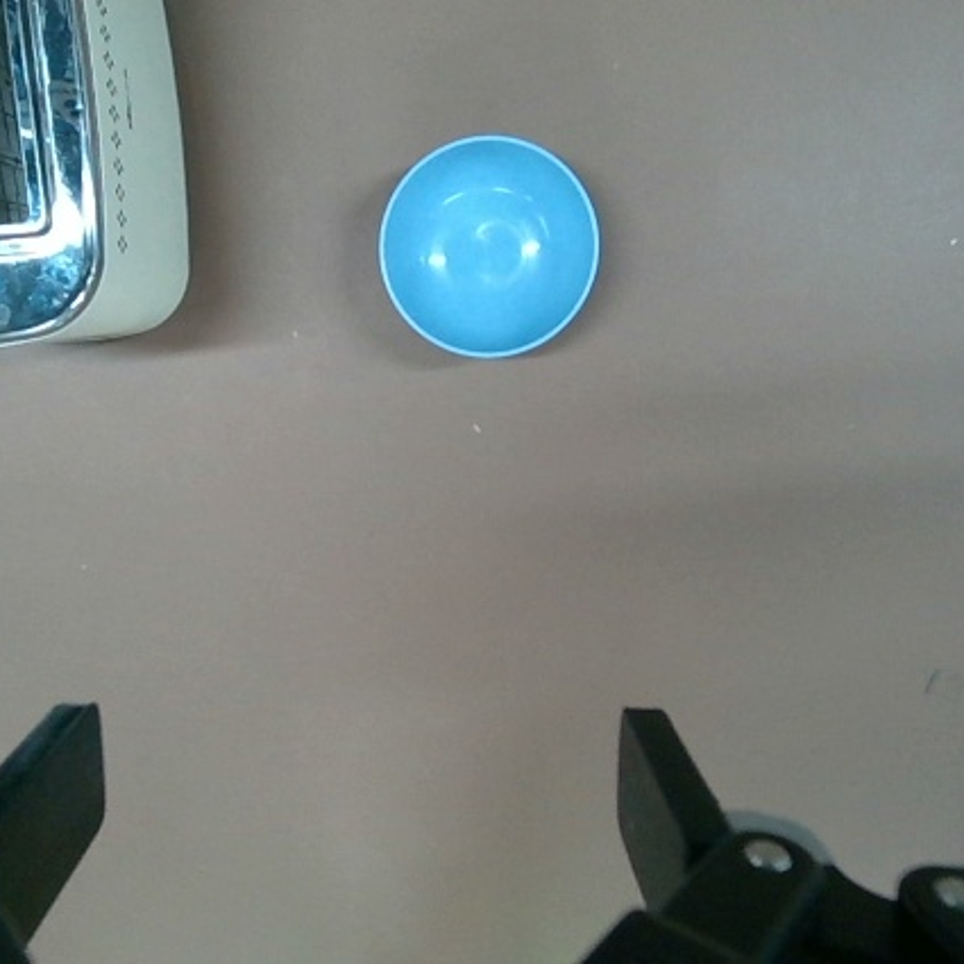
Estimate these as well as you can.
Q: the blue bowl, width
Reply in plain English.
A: The blue bowl is approximately 5.5 inches in width.
